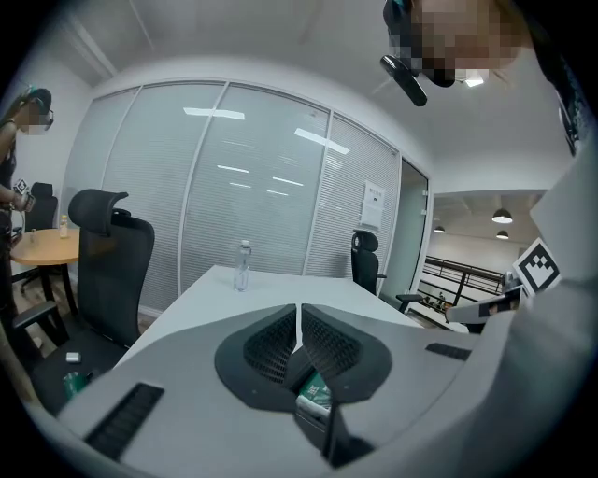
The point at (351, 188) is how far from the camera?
1323 millimetres
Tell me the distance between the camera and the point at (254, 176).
1065 millimetres
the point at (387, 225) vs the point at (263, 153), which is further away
the point at (387, 225)
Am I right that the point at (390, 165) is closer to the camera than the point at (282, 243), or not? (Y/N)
N
